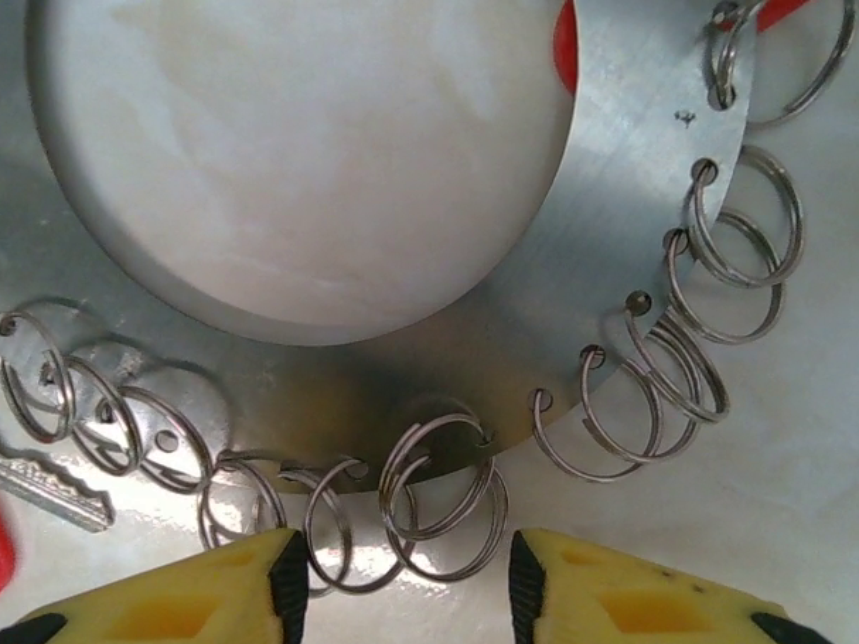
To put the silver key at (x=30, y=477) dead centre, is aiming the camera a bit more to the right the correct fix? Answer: no
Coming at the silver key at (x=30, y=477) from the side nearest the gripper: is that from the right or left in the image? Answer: right
